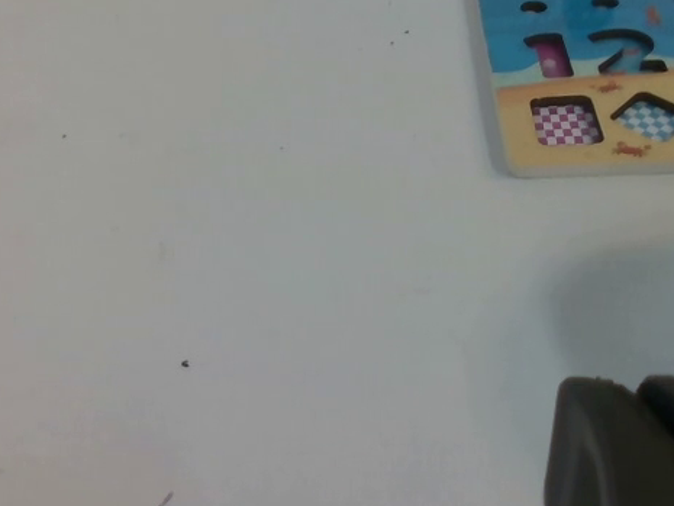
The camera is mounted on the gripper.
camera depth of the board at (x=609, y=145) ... 0.37m
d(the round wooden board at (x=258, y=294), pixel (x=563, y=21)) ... Not found
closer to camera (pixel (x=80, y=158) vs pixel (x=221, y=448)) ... Pixel (x=221, y=448)
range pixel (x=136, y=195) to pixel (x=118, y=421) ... 0.12m
